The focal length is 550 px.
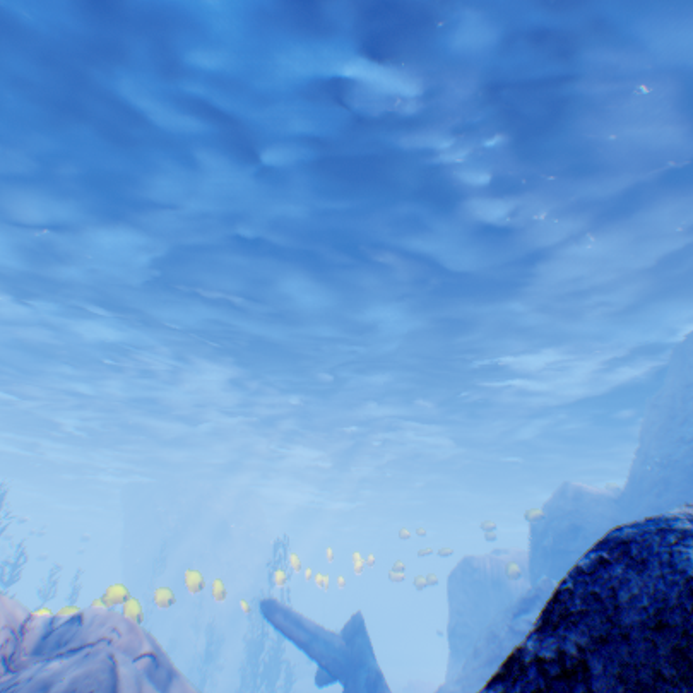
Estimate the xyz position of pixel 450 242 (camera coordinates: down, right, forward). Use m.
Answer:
(-2.73, 2.73, 13.88)

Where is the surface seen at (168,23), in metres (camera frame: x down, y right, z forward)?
(-5.38, -2.92, 9.00)

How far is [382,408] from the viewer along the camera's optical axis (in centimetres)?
2596

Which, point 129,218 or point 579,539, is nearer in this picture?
point 129,218

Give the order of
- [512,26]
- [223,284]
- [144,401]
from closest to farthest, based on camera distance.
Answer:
1. [512,26]
2. [223,284]
3. [144,401]

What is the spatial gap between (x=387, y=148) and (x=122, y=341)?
1377 cm

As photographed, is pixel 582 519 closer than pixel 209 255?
No

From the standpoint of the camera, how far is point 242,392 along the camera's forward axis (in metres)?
25.1

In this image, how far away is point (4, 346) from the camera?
2182 centimetres

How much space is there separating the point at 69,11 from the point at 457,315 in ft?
41.1

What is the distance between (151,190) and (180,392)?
14149 mm

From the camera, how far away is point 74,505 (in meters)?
58.2

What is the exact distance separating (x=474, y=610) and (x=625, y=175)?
16575 millimetres

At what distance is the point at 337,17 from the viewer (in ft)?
28.4

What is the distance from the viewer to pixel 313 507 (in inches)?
2077

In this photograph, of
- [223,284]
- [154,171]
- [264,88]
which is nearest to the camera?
[264,88]

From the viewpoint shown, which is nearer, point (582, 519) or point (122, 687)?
point (122, 687)

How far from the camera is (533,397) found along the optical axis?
77.6ft

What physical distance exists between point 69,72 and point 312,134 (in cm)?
449

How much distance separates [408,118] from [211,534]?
3804 centimetres

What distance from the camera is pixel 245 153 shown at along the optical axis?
37.9 feet

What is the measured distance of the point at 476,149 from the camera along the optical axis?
36.0ft

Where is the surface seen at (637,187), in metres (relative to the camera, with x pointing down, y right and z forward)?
(-3.55, 6.47, 11.58)
